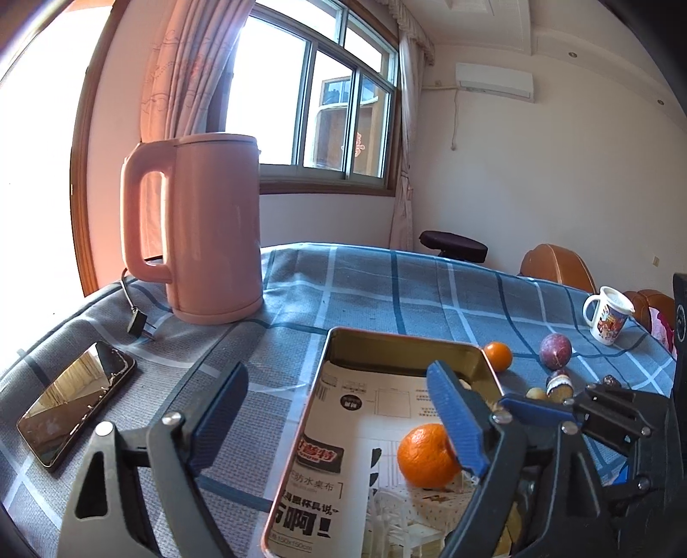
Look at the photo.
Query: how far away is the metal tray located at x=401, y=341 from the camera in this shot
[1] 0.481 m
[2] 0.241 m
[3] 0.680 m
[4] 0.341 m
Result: 2
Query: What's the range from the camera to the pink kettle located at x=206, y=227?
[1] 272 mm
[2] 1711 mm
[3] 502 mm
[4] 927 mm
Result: 1
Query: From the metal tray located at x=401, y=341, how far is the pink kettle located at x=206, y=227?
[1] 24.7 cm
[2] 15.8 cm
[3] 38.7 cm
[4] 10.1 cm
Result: 1
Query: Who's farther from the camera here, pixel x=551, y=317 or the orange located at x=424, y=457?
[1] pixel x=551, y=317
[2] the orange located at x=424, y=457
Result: 1
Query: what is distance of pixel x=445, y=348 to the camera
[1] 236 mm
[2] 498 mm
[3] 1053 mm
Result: 1
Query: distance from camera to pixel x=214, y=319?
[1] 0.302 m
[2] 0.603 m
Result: 1
